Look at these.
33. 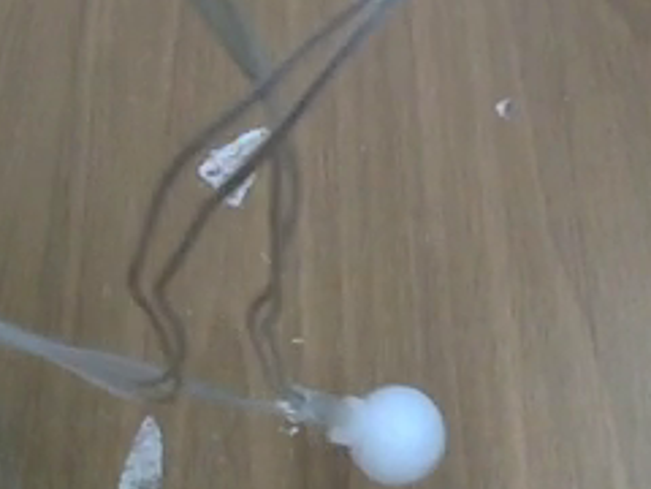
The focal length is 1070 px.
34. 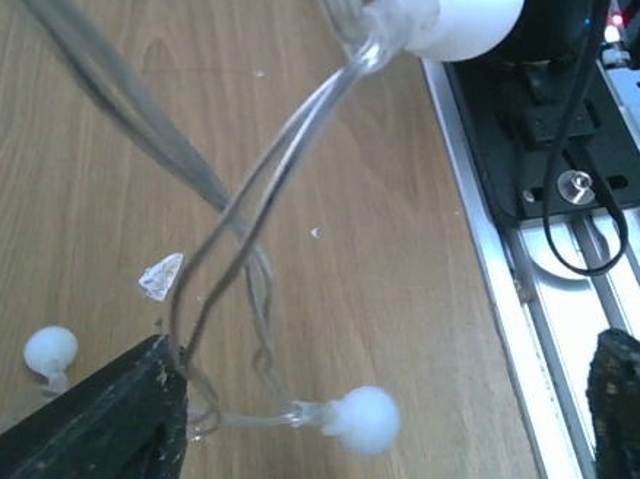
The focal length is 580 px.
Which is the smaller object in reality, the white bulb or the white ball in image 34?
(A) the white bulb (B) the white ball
(B) the white ball
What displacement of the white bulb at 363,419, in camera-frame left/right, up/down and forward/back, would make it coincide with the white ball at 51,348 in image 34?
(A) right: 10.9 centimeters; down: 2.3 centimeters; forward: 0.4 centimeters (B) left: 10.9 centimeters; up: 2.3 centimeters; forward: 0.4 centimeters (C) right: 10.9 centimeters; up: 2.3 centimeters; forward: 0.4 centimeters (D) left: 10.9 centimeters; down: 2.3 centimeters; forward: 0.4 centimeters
(B) left: 10.9 centimeters; up: 2.3 centimeters; forward: 0.4 centimeters
